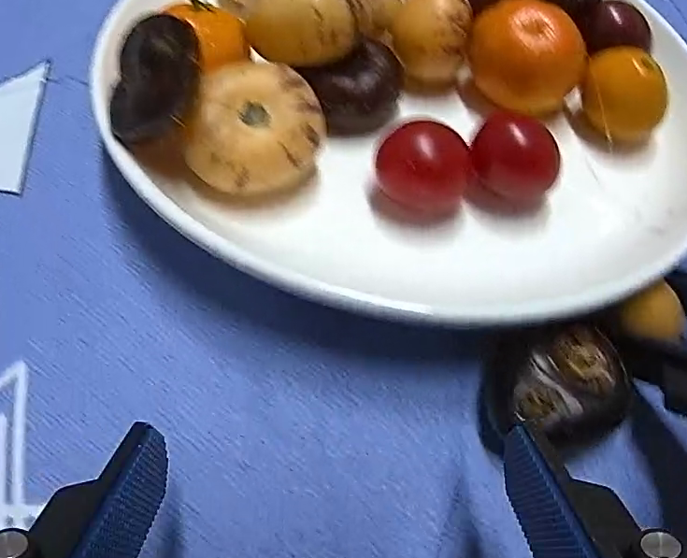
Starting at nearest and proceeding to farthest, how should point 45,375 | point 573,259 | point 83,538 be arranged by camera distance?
point 83,538, point 45,375, point 573,259

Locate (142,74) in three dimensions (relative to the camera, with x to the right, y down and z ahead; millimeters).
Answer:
(-56, -57, 147)

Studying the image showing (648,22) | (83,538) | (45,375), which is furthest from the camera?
(648,22)

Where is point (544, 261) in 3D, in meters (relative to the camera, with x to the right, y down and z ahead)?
(0.067, -0.006, 0.184)

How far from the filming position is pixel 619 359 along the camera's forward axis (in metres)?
0.15

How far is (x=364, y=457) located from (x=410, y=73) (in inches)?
5.71

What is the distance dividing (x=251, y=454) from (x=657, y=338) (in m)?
0.12

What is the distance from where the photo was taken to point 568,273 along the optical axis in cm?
17.7

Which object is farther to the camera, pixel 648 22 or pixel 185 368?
pixel 648 22

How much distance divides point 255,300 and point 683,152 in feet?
0.58

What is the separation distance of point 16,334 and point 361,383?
0.12m

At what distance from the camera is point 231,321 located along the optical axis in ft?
0.58

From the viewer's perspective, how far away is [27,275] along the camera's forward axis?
182mm

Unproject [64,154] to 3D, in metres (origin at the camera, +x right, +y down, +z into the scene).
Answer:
(-0.114, -0.051, 0.213)

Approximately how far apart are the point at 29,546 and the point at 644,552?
0.307ft

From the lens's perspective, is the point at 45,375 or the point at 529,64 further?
the point at 529,64

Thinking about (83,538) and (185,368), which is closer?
(83,538)

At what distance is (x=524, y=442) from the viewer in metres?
0.11

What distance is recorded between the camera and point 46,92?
9.23 inches

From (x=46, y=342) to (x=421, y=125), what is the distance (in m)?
0.14

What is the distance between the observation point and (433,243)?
186 millimetres

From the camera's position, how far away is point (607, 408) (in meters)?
0.14

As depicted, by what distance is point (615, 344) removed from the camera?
0.16 metres
